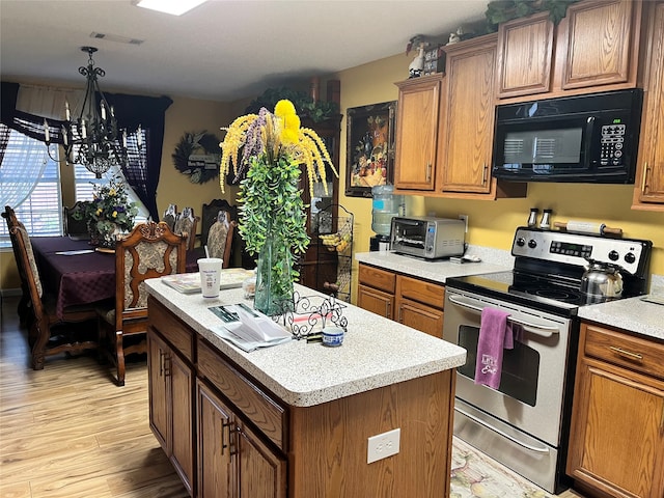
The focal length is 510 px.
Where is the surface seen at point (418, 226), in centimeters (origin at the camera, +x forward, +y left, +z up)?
(350, -59, 15)

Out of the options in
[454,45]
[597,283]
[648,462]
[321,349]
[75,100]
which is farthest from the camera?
[75,100]

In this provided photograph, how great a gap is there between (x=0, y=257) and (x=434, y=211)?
16.5 feet

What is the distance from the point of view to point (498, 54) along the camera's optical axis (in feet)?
9.68

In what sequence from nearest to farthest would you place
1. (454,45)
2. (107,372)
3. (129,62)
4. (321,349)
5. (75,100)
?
(321,349) → (454,45) → (107,372) → (129,62) → (75,100)

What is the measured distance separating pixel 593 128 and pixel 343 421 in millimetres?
1987

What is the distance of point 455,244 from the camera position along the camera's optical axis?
11.5ft

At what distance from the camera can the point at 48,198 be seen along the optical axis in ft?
19.7

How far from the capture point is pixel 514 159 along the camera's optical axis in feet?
9.56

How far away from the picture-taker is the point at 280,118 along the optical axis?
5.82 feet

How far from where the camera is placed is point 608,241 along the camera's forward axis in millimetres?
2686

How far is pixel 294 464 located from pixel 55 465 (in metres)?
1.90

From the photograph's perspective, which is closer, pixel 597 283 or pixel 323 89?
pixel 597 283

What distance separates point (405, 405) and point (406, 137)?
255cm

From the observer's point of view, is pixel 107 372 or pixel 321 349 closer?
pixel 321 349

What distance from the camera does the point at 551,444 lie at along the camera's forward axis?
2.43 metres

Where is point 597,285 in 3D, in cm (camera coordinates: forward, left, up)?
(251, -130, -18)

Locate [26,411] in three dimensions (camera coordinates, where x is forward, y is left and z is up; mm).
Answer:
(3137, 1872, -995)

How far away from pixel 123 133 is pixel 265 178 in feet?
16.6

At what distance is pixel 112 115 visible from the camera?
416 centimetres

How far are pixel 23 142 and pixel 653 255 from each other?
6132 millimetres

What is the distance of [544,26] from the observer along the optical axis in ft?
8.82

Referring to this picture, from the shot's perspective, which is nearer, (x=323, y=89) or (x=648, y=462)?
(x=648, y=462)
